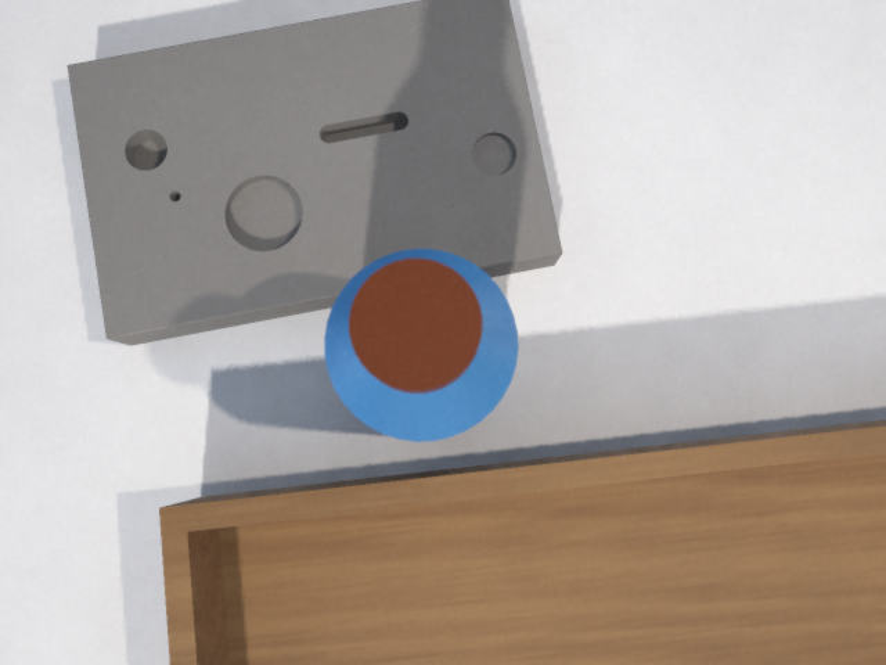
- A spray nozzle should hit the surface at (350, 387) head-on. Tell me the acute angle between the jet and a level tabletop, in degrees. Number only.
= 26
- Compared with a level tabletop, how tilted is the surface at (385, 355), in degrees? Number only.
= 0
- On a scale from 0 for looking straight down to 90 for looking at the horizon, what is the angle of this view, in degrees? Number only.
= 7
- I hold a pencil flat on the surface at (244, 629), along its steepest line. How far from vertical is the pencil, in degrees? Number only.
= 90
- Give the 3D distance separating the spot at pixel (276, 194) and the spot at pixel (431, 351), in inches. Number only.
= 6
